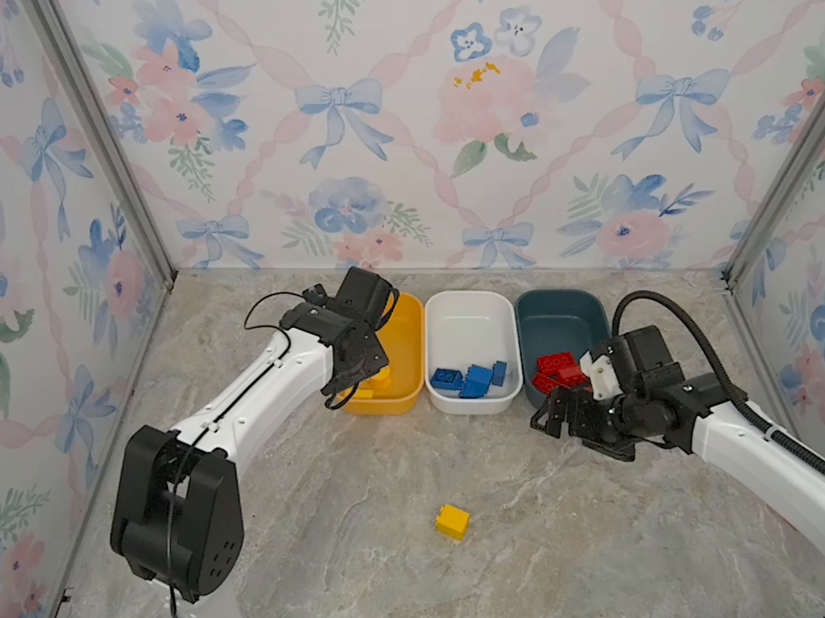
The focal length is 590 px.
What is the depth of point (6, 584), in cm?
78.7
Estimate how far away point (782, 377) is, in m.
1.125
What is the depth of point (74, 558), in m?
0.912
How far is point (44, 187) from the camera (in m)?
0.870
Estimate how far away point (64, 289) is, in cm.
92.1
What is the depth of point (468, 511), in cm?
89.6
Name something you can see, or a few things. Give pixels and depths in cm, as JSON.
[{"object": "blue lego brick", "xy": [476, 384], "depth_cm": 102.9}, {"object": "dark teal plastic bin", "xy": [550, 321], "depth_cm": 114.6}, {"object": "white plastic bin", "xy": [465, 328], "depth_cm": 113.1}]
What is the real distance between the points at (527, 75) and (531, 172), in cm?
18.6
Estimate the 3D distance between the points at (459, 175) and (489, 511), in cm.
59.4
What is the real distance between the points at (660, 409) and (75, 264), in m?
0.888
